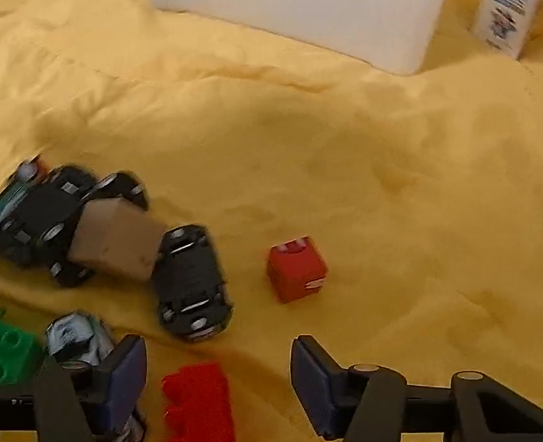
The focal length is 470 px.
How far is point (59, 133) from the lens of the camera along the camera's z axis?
0.275 metres

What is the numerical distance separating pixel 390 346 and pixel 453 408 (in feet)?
0.401

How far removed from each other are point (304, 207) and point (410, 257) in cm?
6.1

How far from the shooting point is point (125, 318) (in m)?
0.203

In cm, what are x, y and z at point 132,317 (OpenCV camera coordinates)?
(-6.2, 4.3, 20.3)

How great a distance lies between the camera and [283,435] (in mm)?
177

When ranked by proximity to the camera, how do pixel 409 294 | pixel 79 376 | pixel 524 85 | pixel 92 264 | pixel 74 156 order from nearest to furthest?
pixel 79 376 → pixel 92 264 → pixel 409 294 → pixel 74 156 → pixel 524 85

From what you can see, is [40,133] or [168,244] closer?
[168,244]

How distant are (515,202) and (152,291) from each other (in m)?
0.212

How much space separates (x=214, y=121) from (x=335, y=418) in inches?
8.78

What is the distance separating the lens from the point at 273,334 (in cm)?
20.4

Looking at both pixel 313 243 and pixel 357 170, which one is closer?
pixel 313 243

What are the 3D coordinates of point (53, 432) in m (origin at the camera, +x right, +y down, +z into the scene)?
(-0.034, 0.033, 0.064)

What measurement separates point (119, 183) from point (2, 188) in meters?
0.085

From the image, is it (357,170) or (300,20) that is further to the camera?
(300,20)

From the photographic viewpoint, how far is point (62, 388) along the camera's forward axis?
0.079 metres

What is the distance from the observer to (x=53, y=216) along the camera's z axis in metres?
0.221

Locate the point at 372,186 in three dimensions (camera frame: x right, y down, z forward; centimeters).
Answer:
(5.6, -1.9, 26.2)

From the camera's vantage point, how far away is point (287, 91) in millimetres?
300

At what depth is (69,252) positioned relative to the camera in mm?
205

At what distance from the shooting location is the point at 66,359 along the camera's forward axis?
17.5cm

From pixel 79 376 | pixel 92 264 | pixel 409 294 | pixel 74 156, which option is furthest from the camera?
pixel 74 156

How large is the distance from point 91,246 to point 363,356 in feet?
0.420
